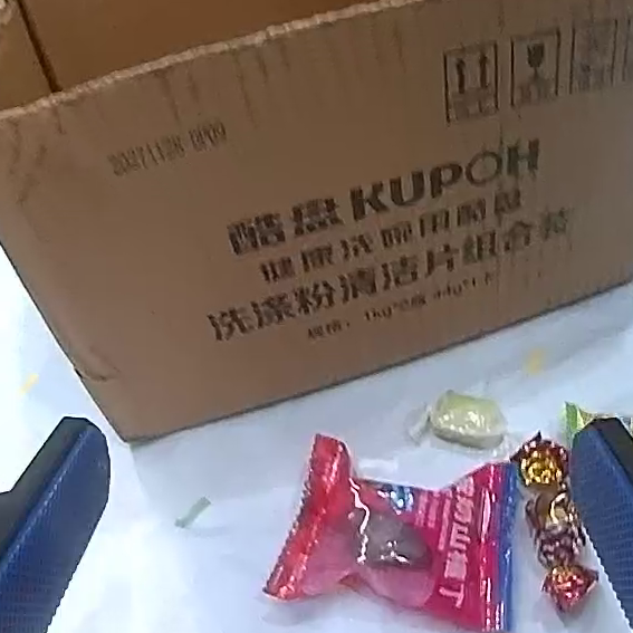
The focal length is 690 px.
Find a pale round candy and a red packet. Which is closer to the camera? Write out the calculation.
Pale round candy: at (468, 420), depth ≈ 24.1 cm
Red packet: at (404, 544), depth ≈ 19.1 cm
Depths: 19.1 < 24.1
Closer: red packet
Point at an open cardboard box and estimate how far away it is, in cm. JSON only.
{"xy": [335, 153], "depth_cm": 19.6}
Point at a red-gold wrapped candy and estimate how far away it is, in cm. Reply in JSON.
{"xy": [555, 535], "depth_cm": 19.4}
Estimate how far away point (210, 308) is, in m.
0.221
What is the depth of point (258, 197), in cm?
19.8
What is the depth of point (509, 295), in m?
0.262
